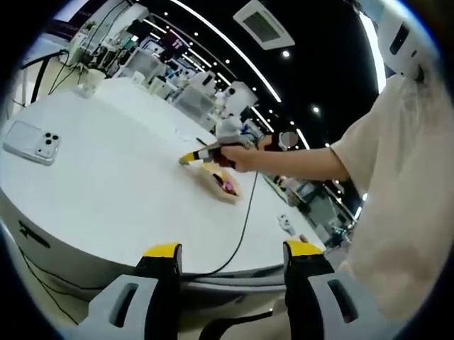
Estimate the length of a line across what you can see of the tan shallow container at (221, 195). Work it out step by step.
True size ≈ 18.4 cm
Edges: (202, 165), (238, 201)
Apparent size = √((238 - 202)² + (201 - 165)²) = 51 px
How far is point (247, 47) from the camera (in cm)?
285.7
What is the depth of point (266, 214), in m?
0.718
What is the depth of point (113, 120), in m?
0.320
